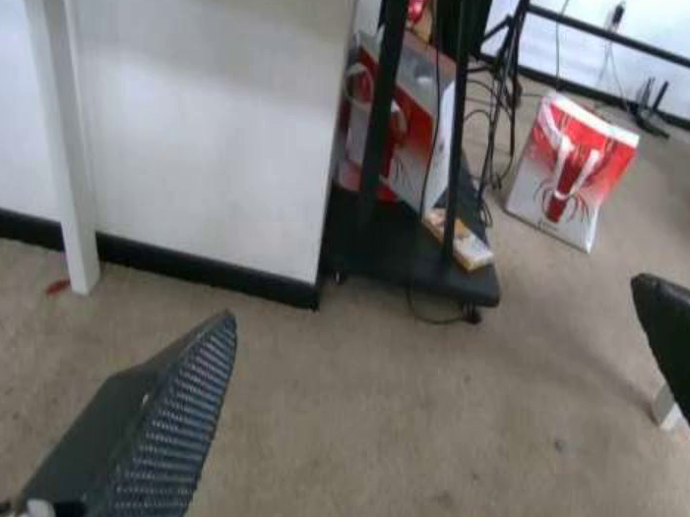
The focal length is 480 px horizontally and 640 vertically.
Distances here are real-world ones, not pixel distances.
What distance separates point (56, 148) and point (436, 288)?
0.737 meters

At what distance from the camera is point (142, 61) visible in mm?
842

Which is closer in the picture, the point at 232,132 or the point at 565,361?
the point at 232,132

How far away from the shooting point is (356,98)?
1086 mm

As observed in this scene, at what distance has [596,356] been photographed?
111.5 centimetres

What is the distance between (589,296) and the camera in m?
1.294

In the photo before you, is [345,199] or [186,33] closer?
[186,33]

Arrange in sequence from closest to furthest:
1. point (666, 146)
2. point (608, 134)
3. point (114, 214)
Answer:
point (114, 214) < point (608, 134) < point (666, 146)

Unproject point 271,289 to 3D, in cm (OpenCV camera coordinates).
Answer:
(-14.8, 5.0, 101.3)

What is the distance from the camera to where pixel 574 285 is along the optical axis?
4.331 ft

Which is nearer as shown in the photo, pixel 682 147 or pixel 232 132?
pixel 232 132

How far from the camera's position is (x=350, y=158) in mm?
1224

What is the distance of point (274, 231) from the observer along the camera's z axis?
96.7cm

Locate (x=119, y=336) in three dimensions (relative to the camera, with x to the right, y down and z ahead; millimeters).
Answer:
(-398, 106, 892)

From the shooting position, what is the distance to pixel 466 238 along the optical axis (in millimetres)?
1154

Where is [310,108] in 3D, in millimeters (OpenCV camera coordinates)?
(-57, -197, 857)

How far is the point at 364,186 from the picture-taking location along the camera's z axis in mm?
1038

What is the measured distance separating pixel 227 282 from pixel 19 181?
1.328 ft

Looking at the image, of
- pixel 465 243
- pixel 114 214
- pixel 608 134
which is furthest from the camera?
pixel 608 134

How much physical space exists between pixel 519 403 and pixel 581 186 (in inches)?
26.33

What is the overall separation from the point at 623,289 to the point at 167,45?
1291 mm

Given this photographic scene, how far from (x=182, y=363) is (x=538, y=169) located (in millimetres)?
1492

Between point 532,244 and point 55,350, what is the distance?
1223 millimetres
